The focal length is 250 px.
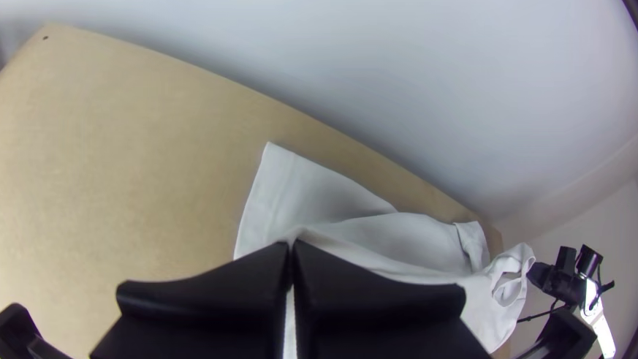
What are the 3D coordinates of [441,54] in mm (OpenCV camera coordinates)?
(192, -187, 317)

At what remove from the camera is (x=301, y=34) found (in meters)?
0.302

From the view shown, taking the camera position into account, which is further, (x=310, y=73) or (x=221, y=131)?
(x=310, y=73)

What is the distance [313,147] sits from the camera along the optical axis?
26.8 cm

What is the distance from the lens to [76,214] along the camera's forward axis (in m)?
0.105

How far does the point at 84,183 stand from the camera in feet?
0.376

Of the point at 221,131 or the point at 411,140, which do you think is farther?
the point at 411,140

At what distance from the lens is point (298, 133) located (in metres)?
0.263

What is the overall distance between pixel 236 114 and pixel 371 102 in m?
0.263

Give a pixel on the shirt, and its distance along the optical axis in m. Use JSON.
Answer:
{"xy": [308, 190], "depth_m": 0.216}

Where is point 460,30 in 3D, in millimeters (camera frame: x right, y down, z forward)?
(211, -212, 276)

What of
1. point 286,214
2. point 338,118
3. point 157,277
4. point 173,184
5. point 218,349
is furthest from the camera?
point 338,118

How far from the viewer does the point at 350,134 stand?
0.484 meters

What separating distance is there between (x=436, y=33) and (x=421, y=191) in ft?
0.817

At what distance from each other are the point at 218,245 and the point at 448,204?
444 mm

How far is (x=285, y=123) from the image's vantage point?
0.844 ft

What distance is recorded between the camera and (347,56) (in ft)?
1.095

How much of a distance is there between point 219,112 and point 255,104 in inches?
1.71
